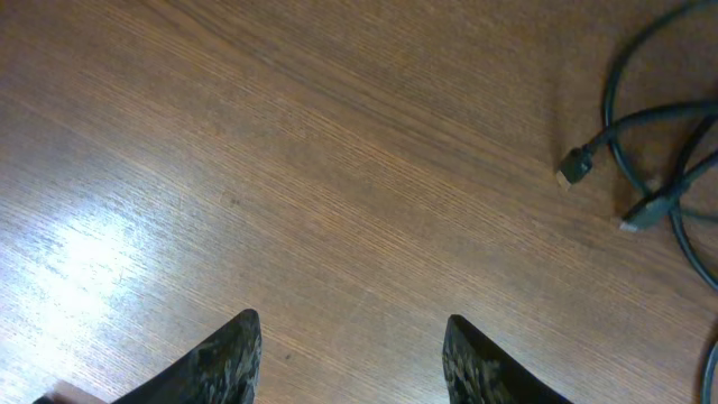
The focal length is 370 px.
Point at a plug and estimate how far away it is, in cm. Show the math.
Location: (577, 164)
Edge pixels: (559, 181), (589, 151)
Size in pixels = sqrt((589 - 559)^2 + (181 - 151)^2) = 42 px
Actual size ≈ 2.7 cm
Distance from the camera = focal length * actual size / size in pixels = 370 * 2.7 / 42 = 23.8 cm
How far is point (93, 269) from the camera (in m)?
0.282
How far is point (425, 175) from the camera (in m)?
0.251
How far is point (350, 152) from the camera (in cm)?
25.3
